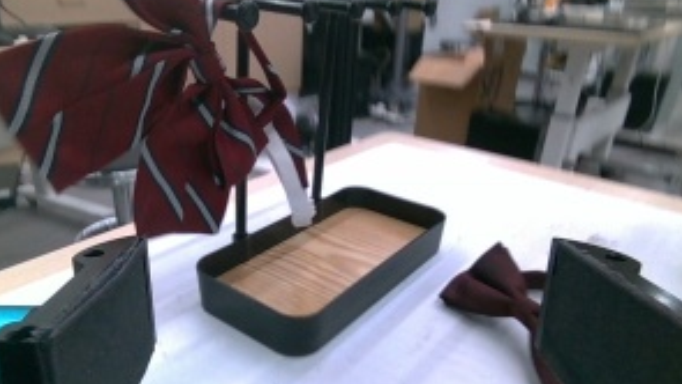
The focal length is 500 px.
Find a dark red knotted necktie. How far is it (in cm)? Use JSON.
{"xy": [95, 100], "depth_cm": 21.4}
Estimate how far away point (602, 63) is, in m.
2.68
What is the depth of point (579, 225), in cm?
47.0
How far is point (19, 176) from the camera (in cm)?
215.0
